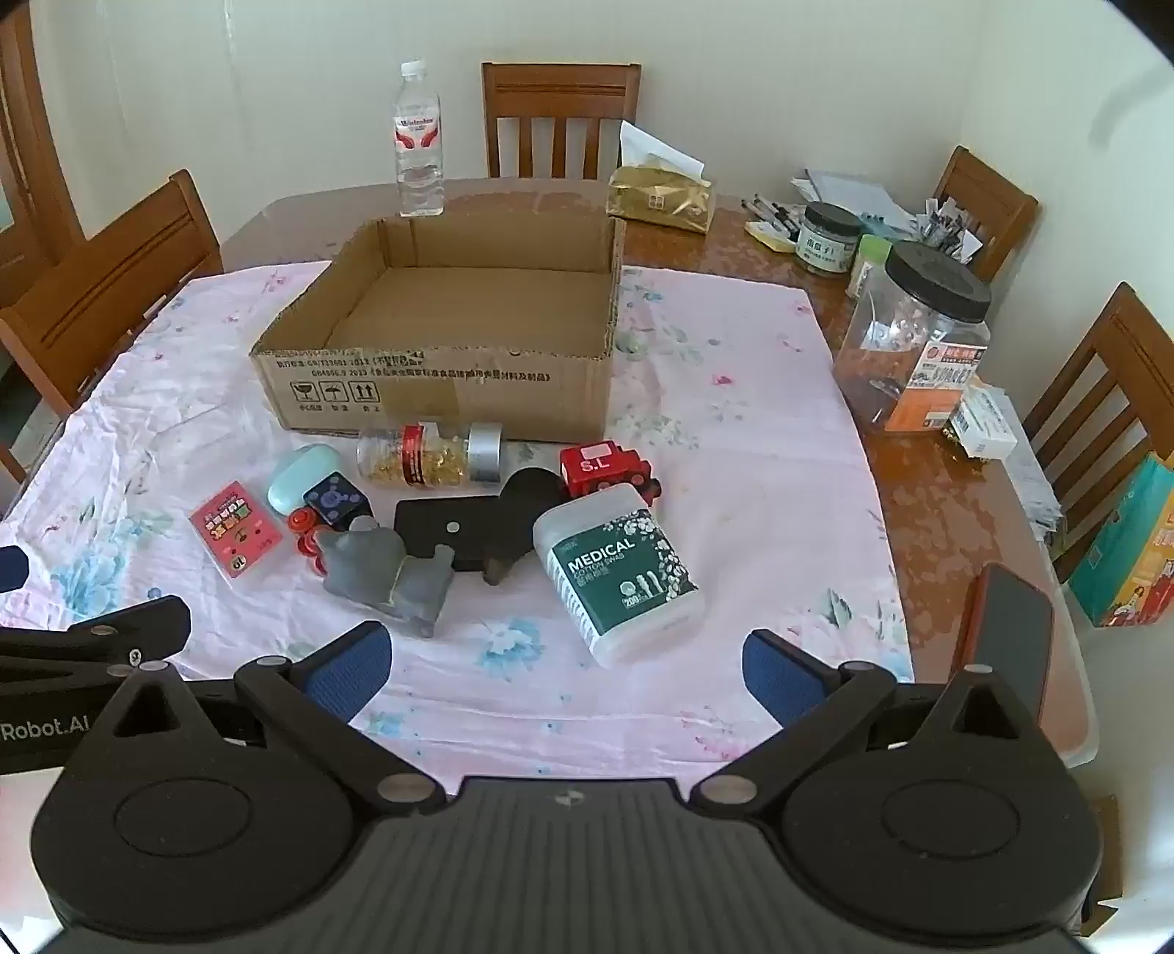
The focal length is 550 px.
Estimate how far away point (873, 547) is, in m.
0.33
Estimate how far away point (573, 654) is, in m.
0.28
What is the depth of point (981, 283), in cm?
31.2
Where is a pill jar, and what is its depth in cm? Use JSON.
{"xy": [432, 455], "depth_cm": 32.3}
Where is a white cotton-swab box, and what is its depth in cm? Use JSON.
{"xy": [620, 577], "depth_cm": 26.7}
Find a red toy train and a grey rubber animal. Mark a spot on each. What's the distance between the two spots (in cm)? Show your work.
Red toy train: pixel (601, 468), depth ≈ 32.9 cm
Grey rubber animal: pixel (384, 572), depth ≈ 26.8 cm
Offset in the image plane ≈ 12.7 cm
Depth offset = 32.9 − 26.8 = 6.1 cm
Distance = √(offset in the image plane² + depth offset²) = √(12.7² + 6.1²) = 14.1 cm
